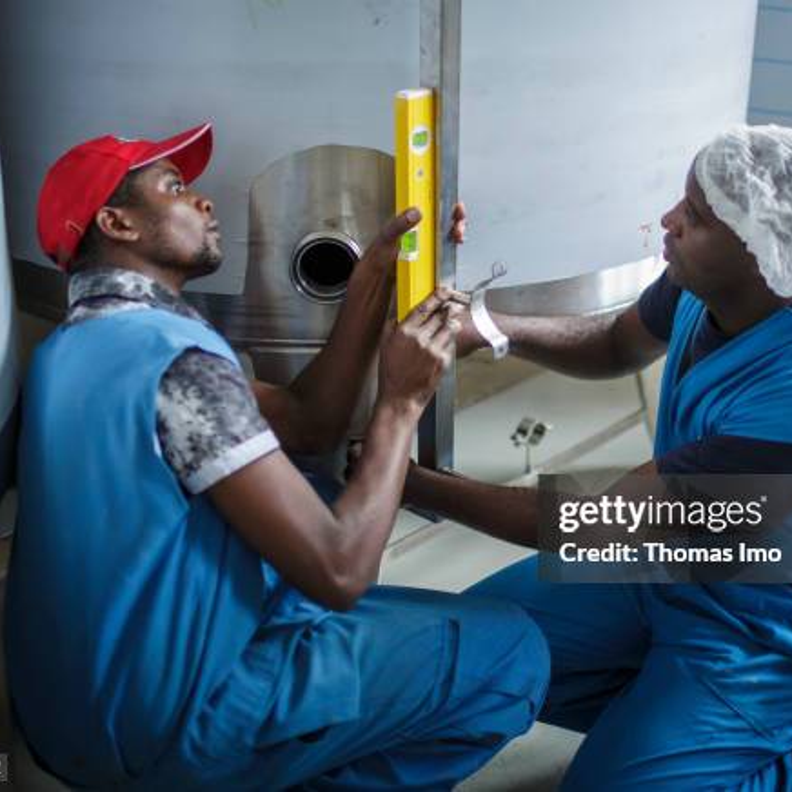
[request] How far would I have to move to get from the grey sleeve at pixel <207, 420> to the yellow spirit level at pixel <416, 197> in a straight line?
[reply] It's about 0.53 meters.
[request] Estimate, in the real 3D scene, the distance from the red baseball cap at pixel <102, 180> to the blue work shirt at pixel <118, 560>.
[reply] Around 0.57 meters.
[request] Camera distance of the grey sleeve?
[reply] Close to 2.58 meters.
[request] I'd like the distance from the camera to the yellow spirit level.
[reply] Roughly 2.88 meters.
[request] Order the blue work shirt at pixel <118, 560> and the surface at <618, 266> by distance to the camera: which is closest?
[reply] The blue work shirt at pixel <118, 560> is in front.
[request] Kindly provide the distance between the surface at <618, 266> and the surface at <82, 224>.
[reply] 1.00 meters
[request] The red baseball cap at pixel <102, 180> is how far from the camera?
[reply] Looks like 2.77 meters.
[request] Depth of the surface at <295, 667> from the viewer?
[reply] About 2.78 meters from the camera.
